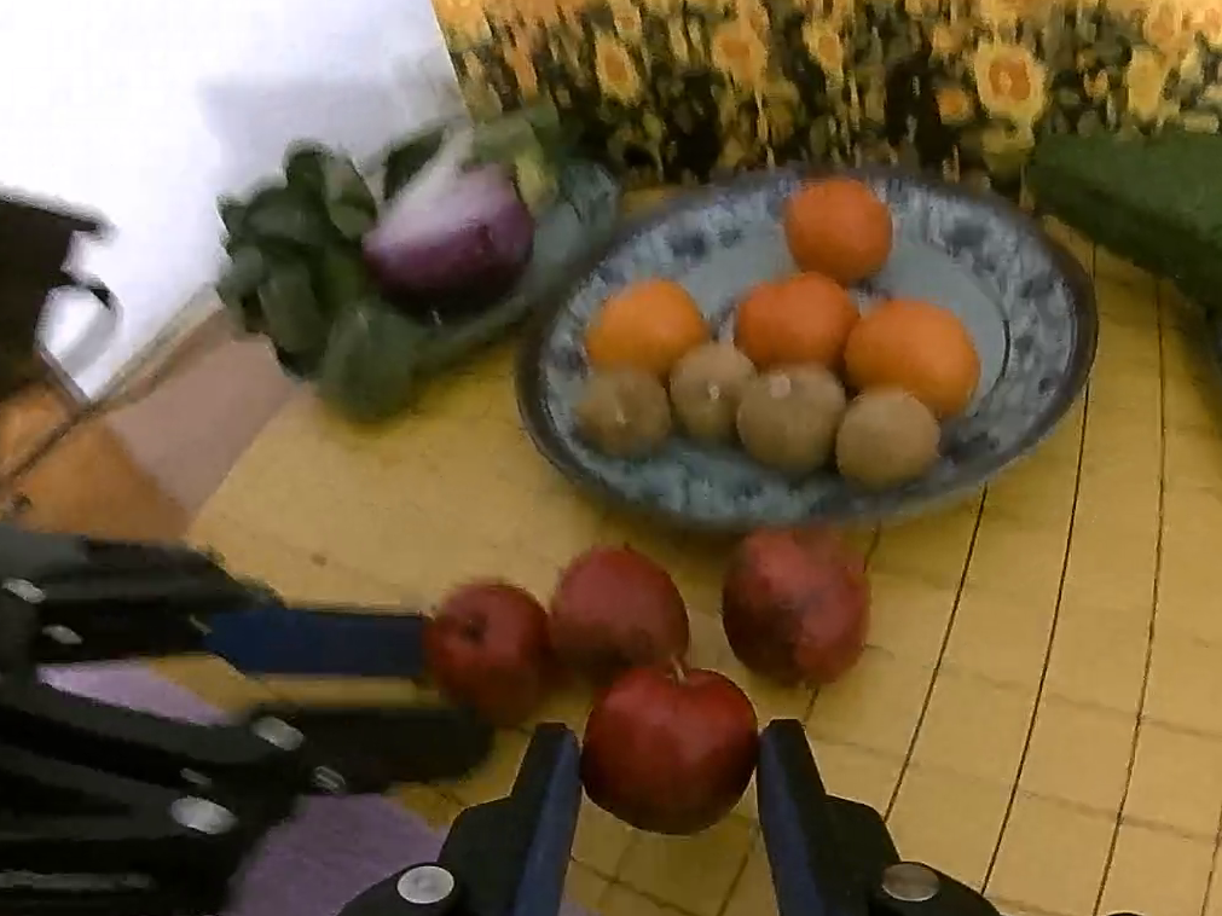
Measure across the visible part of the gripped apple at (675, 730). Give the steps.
True size ≈ 2.9 cm
Edge pixels: (638, 828), (699, 669)
Size in pixels = sqrt((699 - 638)^2 + (828 - 669)^2) = 170 px
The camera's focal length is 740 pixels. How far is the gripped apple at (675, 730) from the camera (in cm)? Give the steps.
Distance = focal length * true size / size in pixels = 740 * 2.9 / 170 = 12.6 cm
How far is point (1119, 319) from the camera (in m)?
0.199
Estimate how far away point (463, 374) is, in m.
0.266
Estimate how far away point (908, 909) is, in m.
0.070
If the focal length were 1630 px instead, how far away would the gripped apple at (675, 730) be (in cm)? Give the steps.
Distance = focal length * true size / size in pixels = 1630 * 2.9 / 170 = 27.8 cm
